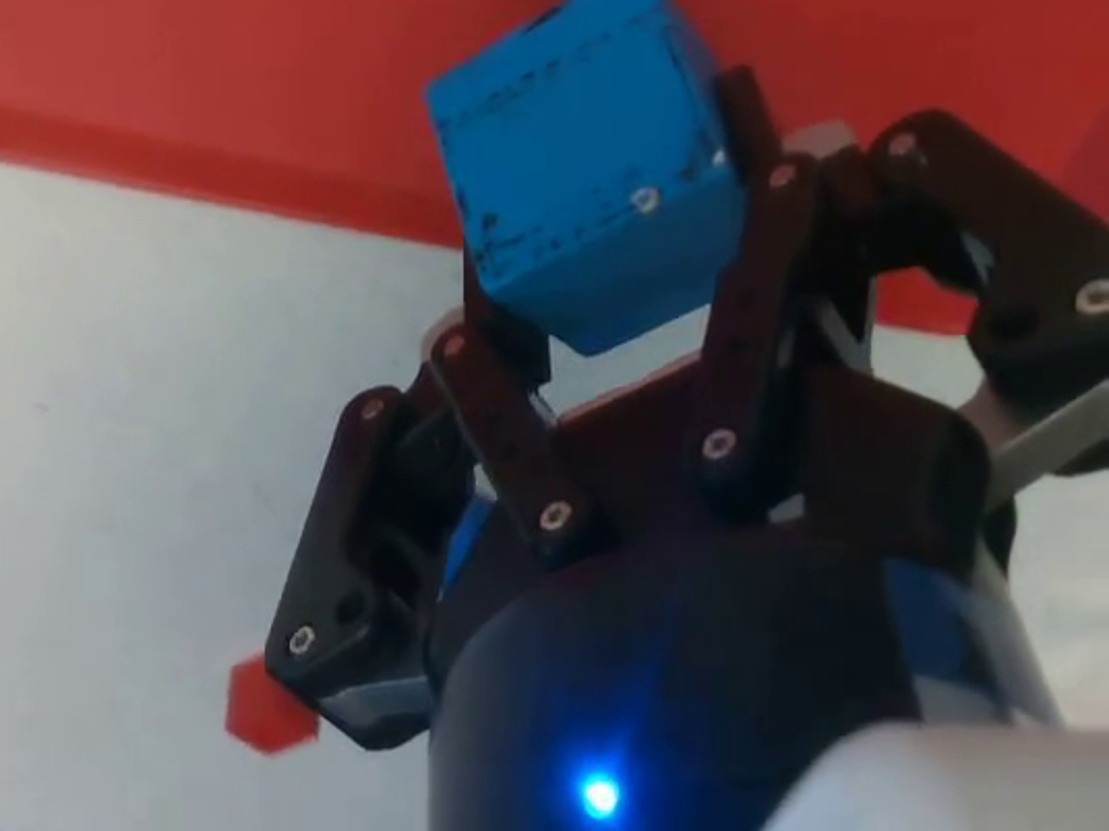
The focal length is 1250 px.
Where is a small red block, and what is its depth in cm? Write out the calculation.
Location: (265, 716)
Edge pixels: (230, 678), (292, 745)
Size in pixels = √((292 - 230)² + (745 - 678)²) = 91 px
Actual size ≈ 3.8 cm
Depth = focal length × actual size / size in pixels = 1250 × 3.8 / 91 = 52.2 cm
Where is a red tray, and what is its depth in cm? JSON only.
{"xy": [214, 19], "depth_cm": 33.1}
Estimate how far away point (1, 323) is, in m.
0.408
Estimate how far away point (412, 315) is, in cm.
40.7
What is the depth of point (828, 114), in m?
0.354
